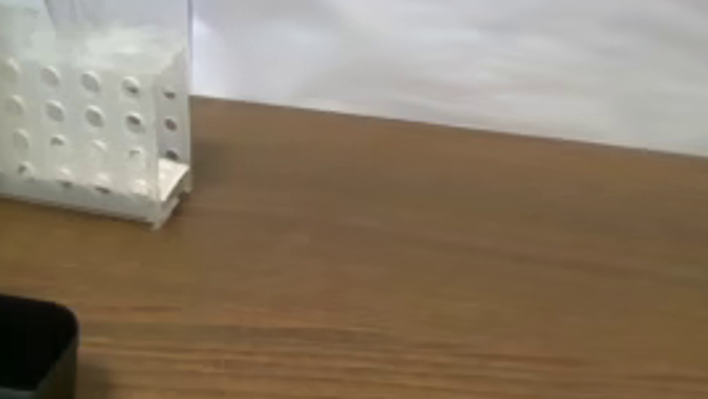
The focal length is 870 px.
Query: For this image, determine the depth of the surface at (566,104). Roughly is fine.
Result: Maybe 628 mm.
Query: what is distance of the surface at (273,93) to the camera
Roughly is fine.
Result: 651 mm, roughly.
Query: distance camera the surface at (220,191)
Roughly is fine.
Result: Close to 537 mm.
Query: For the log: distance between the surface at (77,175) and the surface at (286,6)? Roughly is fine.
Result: 206 mm or so.
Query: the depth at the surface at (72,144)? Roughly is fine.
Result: Roughly 486 mm from the viewpoint.
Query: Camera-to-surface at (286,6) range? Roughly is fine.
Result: That's 621 mm.
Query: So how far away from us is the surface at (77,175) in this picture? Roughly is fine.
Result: Depth: 493 mm.
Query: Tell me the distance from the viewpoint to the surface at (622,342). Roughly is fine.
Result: About 428 mm from the camera.
